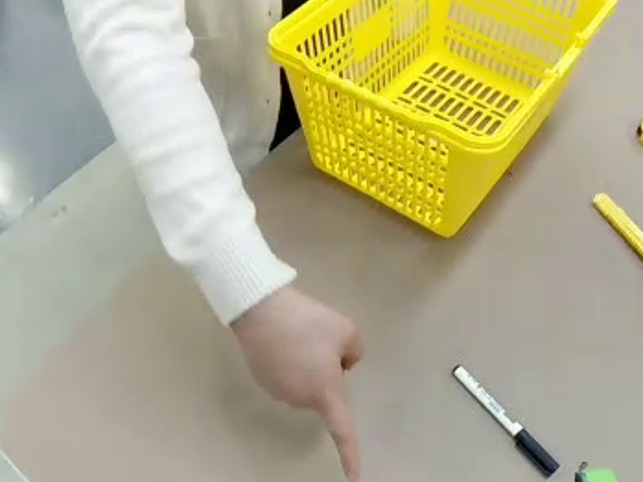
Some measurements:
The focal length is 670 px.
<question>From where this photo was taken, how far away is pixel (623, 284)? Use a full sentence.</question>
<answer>The estimated depth of pixel (623, 284) from the camera is 68.3 centimetres.</answer>
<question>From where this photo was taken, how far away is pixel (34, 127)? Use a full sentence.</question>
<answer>The estimated depth of pixel (34, 127) from the camera is 217.1 centimetres.</answer>
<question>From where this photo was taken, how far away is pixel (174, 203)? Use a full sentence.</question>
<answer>The estimated depth of pixel (174, 203) from the camera is 50.8 centimetres.</answer>
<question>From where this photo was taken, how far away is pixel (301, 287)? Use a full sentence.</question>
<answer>The estimated depth of pixel (301, 287) from the camera is 68.6 centimetres.</answer>
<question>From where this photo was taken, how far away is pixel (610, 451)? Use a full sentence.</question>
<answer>The estimated depth of pixel (610, 451) from the camera is 57.0 centimetres.</answer>
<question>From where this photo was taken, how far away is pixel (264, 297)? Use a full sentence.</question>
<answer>The estimated depth of pixel (264, 297) from the camera is 49.9 centimetres.</answer>
